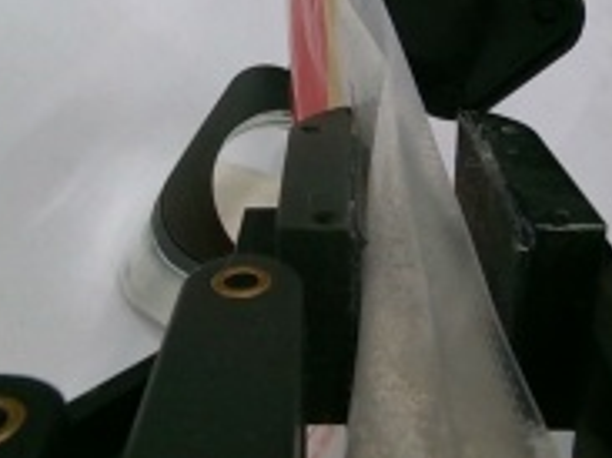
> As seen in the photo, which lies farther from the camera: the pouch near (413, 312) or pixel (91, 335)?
pixel (91, 335)
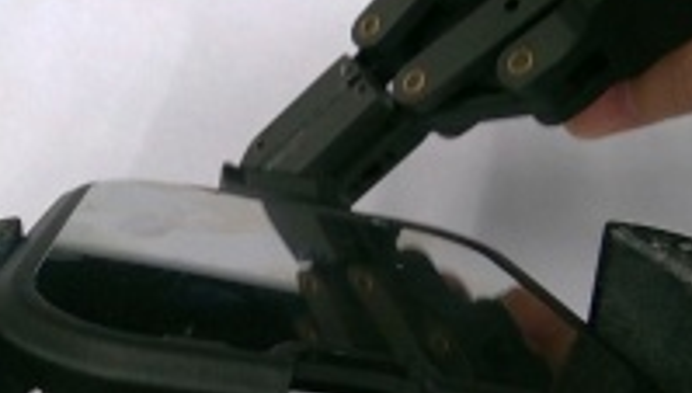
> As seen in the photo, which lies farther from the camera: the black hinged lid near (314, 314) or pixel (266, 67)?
pixel (266, 67)
